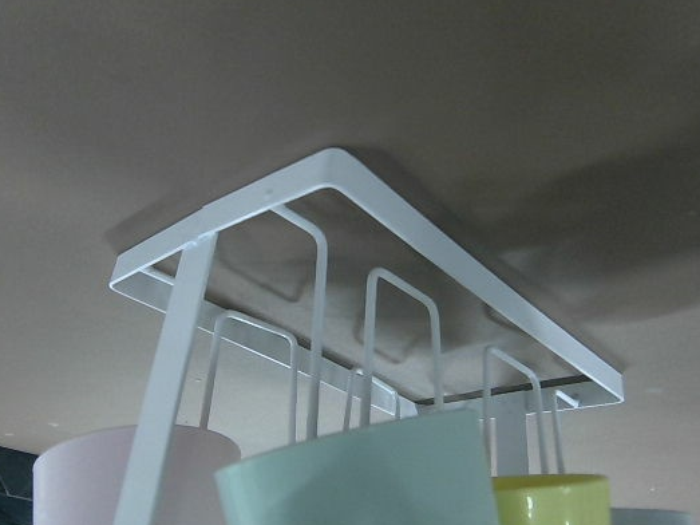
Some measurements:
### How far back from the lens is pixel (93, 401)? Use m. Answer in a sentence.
Measured from the camera, pixel (93, 401) is 0.486 m away.

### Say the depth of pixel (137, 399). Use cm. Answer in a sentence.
Measured from the camera, pixel (137, 399) is 47.1 cm away.

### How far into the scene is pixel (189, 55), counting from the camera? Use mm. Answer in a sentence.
The camera is separated from pixel (189, 55) by 167 mm.

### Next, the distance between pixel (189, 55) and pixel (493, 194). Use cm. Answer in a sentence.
The direct distance between pixel (189, 55) and pixel (493, 194) works out to 10.4 cm.

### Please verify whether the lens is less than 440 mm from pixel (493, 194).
Yes

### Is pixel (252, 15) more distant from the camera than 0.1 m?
Yes

